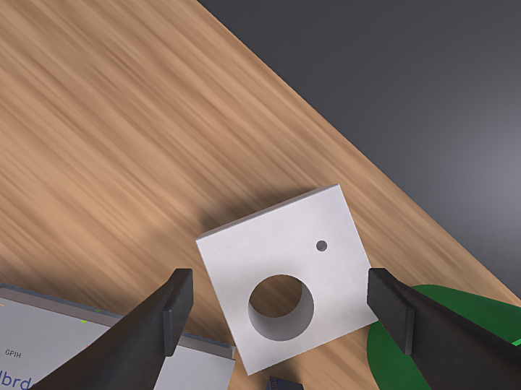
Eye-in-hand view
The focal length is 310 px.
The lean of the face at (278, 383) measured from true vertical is 0°.
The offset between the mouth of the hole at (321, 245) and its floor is 0.4 cm.
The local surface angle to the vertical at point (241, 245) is 90°.
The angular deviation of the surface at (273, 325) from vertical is 0°.
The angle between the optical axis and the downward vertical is 4°.
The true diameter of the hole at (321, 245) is 0.5 cm.
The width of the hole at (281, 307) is 3.1 cm.
